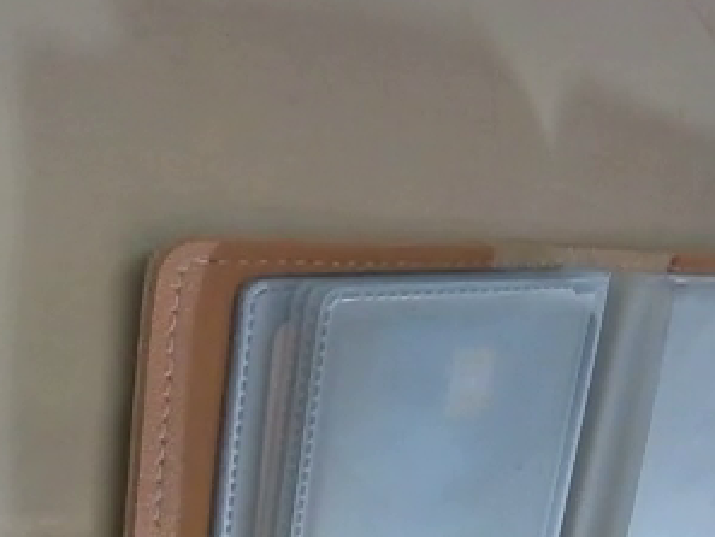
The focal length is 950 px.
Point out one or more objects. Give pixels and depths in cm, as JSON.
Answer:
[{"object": "card holder", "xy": [451, 490], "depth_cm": 14.7}]

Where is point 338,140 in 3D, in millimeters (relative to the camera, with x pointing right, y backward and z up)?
(-3, -135, 18)

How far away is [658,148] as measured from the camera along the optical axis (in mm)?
173

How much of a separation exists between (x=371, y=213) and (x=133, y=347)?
0.133 ft

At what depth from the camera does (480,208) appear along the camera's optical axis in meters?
0.153

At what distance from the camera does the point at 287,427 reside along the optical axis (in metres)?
0.128

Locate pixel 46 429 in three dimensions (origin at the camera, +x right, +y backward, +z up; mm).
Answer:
(-40, -119, -21)

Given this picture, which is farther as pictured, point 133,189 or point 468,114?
point 468,114

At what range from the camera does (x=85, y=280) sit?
0.118 metres

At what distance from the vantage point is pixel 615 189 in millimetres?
169

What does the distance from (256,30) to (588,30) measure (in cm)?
6.0

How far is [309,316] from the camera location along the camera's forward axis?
126mm

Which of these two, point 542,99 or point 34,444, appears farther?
point 542,99

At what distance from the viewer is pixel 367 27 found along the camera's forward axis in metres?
0.134

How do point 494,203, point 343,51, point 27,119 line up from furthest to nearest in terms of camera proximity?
point 494,203, point 343,51, point 27,119

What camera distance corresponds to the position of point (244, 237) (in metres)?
0.129

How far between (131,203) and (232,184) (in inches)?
0.57

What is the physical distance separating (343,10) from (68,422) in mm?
66
